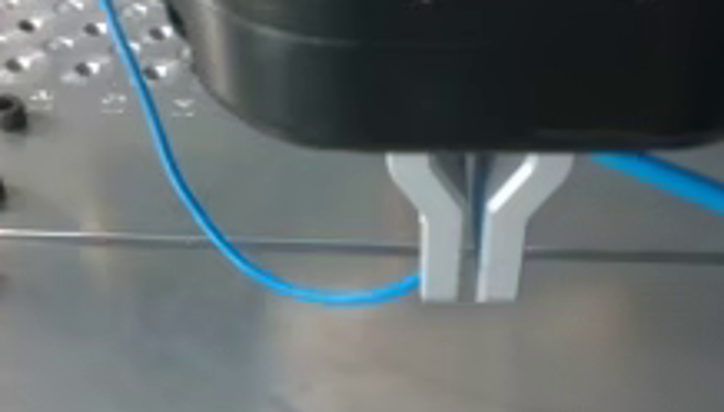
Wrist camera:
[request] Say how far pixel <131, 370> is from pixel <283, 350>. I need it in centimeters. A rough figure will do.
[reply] roughly 4 cm
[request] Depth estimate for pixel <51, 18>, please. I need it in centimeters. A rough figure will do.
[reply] Pixel <51, 18> sits about 33 cm away.
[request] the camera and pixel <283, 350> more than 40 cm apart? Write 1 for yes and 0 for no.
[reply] 0
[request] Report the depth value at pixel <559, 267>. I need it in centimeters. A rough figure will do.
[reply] 27 cm.
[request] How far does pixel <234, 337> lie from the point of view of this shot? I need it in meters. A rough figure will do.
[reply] That's 0.24 m.
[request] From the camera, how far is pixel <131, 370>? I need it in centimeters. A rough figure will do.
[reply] Pixel <131, 370> sits about 24 cm away.
